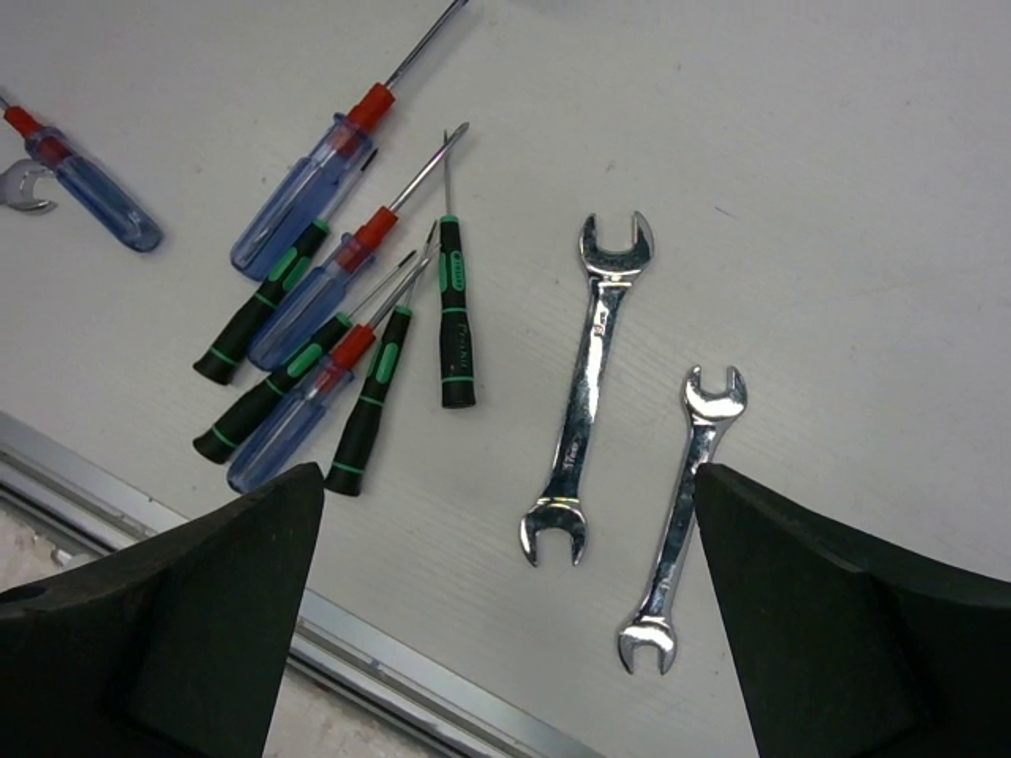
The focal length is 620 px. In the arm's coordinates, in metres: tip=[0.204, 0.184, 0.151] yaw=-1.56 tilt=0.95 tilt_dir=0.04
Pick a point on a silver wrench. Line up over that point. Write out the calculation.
Silver wrench: at (711, 411)
Where the gripper would land: (522, 464)
Gap right in the picture ≈ 0.094 m
Gap up in the picture ≈ 0.025 m
Picture right, in the arm's axes = (cos(yaw), sin(yaw)) = (cos(-1.56), sin(-1.56)) = (0.011, -1.000)
Picture up, in the arm's axes = (-sin(yaw), cos(yaw)) = (1.000, 0.011)
Move = gap right * picture right + gap up * picture up = 0.094 * (0.011, -1.000) + 0.025 * (1.000, 0.011) = (0.026, -0.094) m
New position = tip + move = (0.204, 0.184) + (0.026, -0.094) = (0.230, 0.090) m
Distance to move = sqrt(0.026^2 + (-0.094)^2) = 0.098 m
Lined up to begin with (within 0.02 m)? 0.098 >= 0.02, so no
